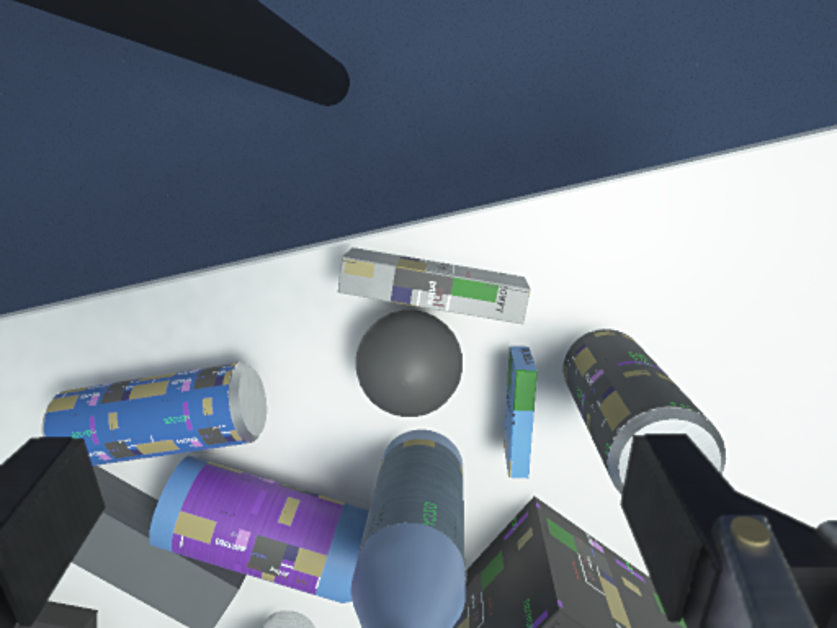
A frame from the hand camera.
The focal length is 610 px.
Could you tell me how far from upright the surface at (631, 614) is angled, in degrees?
0 deg
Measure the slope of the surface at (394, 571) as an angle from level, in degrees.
67 deg
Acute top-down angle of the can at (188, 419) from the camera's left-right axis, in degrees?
11 deg
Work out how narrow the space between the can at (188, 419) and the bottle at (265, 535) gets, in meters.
0.006 metres
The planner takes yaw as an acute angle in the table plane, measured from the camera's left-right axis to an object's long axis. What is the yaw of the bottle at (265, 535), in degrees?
17 deg
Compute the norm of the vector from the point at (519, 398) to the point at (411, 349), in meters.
0.073 metres
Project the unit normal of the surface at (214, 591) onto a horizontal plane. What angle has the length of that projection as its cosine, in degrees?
90 deg
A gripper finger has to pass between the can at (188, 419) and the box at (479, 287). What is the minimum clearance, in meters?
0.084 metres
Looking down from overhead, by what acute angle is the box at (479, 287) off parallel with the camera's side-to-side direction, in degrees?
9 deg
